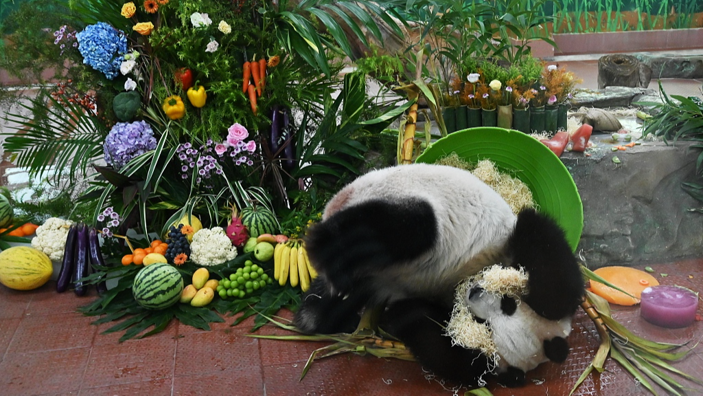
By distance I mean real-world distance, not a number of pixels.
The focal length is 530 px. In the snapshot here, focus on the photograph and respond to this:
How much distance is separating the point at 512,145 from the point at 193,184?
1748 mm

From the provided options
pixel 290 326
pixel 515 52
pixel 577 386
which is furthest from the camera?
pixel 515 52

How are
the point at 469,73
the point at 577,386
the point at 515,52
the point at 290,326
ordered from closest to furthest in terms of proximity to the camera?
the point at 577,386
the point at 290,326
the point at 469,73
the point at 515,52

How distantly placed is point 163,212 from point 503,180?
6.44 feet

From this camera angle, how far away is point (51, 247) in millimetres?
2799

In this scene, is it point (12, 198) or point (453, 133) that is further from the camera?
point (12, 198)

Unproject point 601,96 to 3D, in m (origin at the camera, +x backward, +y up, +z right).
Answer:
(-3.68, 0.70, 1.74)

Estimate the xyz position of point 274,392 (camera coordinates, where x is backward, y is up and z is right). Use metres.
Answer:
(-1.91, -0.70, -0.28)

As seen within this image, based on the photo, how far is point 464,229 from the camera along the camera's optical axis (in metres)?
1.87

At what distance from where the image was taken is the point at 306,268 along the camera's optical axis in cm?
259

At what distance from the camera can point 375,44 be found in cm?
365

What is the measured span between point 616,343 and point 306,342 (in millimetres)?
1217

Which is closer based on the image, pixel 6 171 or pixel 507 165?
pixel 507 165

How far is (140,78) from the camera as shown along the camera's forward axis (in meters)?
2.95

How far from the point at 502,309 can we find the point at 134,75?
2322mm

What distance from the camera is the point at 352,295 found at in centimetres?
203

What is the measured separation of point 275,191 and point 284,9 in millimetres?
1070

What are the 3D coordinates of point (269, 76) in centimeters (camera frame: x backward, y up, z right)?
(-304, 70, -47)

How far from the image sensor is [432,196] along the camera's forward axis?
1830 millimetres

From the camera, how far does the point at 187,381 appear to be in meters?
1.98

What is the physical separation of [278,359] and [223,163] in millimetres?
1364

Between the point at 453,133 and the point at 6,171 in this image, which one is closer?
the point at 453,133

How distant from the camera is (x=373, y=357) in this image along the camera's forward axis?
2.07 m
